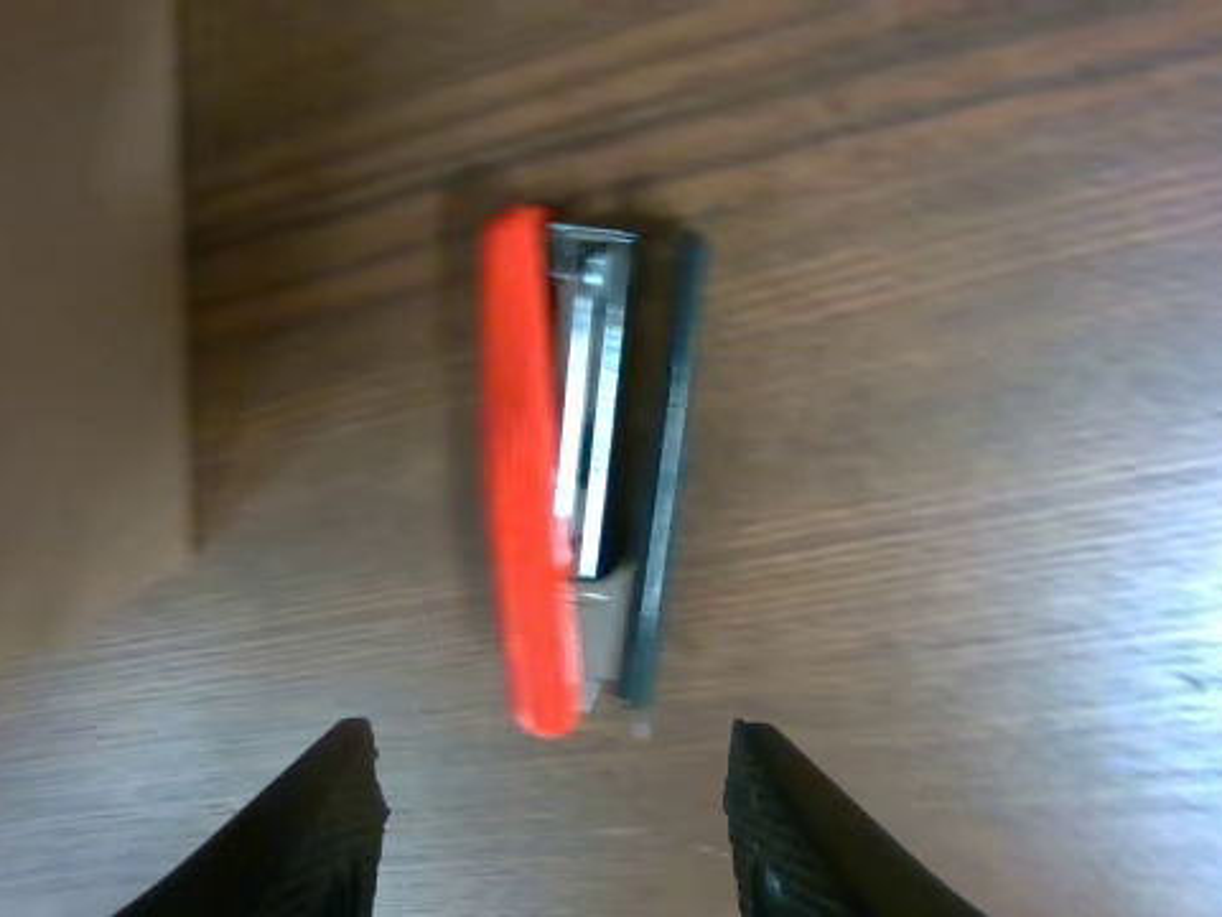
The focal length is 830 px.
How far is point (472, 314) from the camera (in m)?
0.170
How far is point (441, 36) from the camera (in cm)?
15.8
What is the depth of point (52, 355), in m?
0.147
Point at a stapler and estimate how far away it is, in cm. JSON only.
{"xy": [591, 289], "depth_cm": 15.1}
